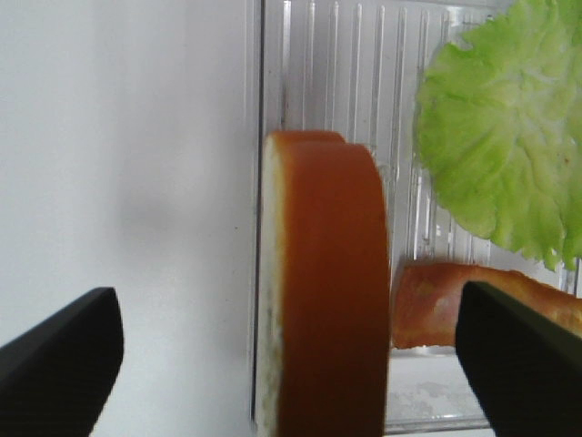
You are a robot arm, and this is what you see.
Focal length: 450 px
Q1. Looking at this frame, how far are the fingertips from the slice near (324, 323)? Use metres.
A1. 0.037 m

